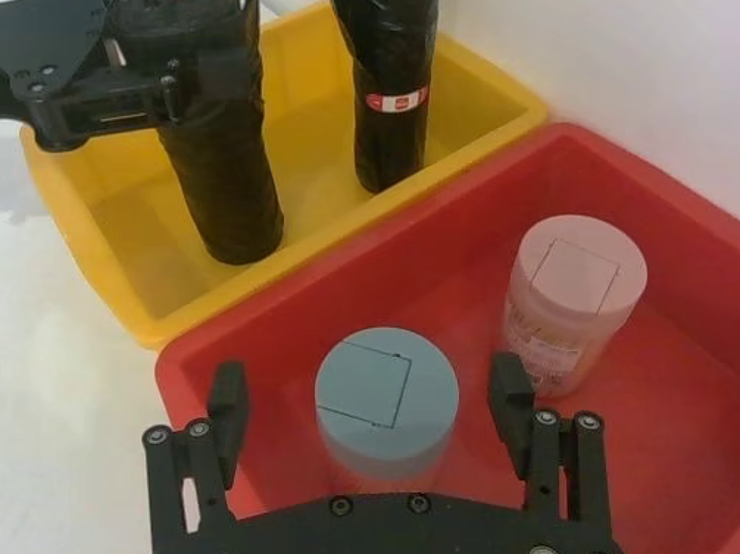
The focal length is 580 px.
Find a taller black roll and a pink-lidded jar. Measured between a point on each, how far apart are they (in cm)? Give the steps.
Taller black roll: pixel (181, 25), depth ≈ 20.5 cm
Pink-lidded jar: pixel (580, 271), depth ≈ 22.4 cm
Offset across the image ≈ 17.4 cm
Depth offset = 22.4 − 20.5 = 1.9 cm
Total distance = √(offset across the image² + depth offset²) = √(17.4² + 1.9²) = 17.5 cm
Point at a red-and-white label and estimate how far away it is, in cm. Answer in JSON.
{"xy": [387, 105], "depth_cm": 30.6}
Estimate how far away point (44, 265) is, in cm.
34.5
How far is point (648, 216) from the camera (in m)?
0.28
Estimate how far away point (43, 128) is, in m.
0.20
